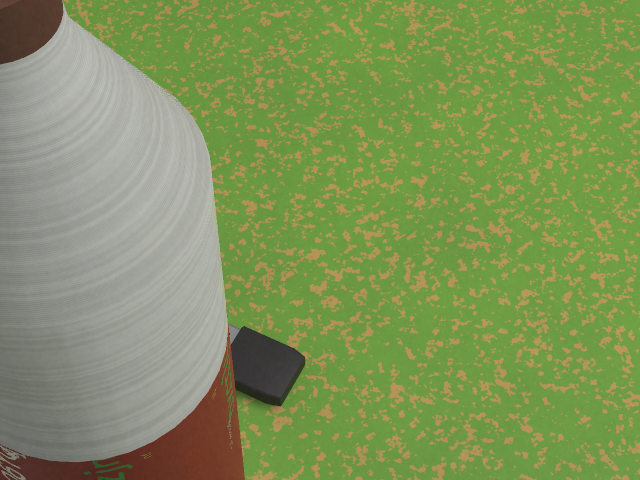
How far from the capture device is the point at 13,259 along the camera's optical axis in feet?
1.006

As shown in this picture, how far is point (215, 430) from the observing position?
0.416 meters

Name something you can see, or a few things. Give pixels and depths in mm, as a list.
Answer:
- plug (263,365): 563 mm

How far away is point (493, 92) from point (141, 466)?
0.339 meters

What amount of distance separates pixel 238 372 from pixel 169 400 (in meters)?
0.190

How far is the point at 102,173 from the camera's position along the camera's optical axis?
305 mm

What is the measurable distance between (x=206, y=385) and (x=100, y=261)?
3.45 inches

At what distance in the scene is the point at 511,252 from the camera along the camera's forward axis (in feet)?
1.995

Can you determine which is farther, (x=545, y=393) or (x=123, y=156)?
(x=545, y=393)

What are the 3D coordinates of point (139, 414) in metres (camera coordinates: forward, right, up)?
(0.367, -0.051, -0.049)

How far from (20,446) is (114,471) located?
0.097 feet

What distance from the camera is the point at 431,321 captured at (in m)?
0.587

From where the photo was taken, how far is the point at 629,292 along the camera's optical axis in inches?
23.46

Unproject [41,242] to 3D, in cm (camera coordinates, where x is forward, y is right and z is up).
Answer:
(30.5, -6.6, -0.1)

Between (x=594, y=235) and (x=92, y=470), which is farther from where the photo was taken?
(x=594, y=235)

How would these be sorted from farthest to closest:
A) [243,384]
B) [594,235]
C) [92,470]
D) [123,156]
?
[594,235], [243,384], [92,470], [123,156]

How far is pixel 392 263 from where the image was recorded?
1.983ft

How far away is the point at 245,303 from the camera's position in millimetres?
592
